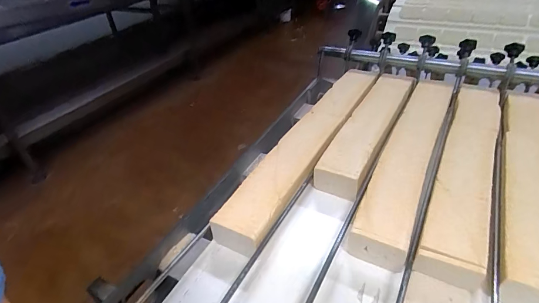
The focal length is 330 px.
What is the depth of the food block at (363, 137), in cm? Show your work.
Edges: (391, 76), (329, 194)
Physical span ≈ 26.7 cm
Span in pixels = √((391 - 329)² + (194 - 76)²) = 133 px
Depth = focal length · physical span / span in pixels = 330 · 26.7 / 133 = 66.2 cm
